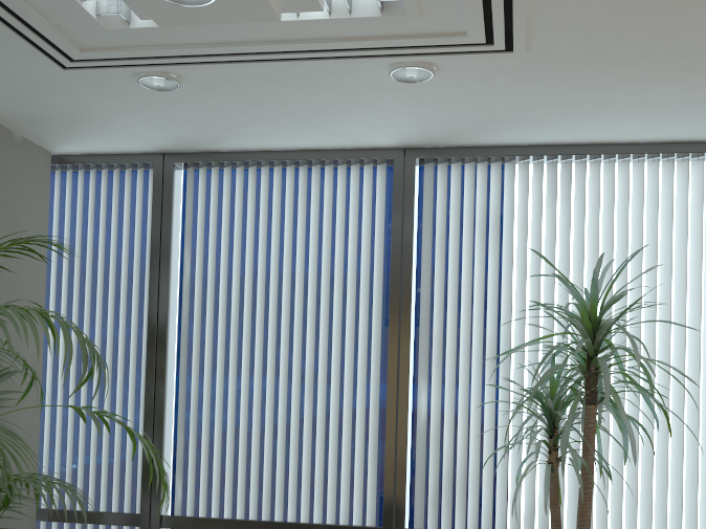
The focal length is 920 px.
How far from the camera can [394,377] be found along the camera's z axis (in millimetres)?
5423

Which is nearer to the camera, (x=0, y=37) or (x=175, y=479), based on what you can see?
(x=0, y=37)

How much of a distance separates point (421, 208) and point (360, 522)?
193 centimetres

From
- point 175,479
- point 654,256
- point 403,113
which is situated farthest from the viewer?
point 175,479

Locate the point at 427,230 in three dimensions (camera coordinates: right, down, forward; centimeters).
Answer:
(45, -20, 563)

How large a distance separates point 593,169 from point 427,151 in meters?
0.97

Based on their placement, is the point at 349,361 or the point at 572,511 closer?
the point at 572,511

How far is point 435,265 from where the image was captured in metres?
5.62

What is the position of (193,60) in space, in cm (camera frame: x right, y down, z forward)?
(-72, -91, 430)

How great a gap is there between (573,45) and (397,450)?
2.48 m

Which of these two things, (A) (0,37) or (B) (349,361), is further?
(B) (349,361)

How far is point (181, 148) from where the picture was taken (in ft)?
19.0

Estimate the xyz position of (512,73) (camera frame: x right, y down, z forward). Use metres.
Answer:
(0.73, -0.87, 4.39)

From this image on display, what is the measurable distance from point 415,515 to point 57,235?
9.58 feet

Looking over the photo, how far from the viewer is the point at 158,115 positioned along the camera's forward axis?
5.16 metres

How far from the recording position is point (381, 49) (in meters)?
4.13

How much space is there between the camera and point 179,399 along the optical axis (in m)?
5.76

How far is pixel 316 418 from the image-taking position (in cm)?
560

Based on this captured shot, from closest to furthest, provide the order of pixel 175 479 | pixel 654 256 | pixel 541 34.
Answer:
pixel 541 34
pixel 654 256
pixel 175 479

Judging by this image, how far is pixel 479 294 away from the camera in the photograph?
5.52 metres

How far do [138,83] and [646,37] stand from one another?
2335 millimetres

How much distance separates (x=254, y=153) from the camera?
19.0 feet

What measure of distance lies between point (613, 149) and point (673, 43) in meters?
1.45
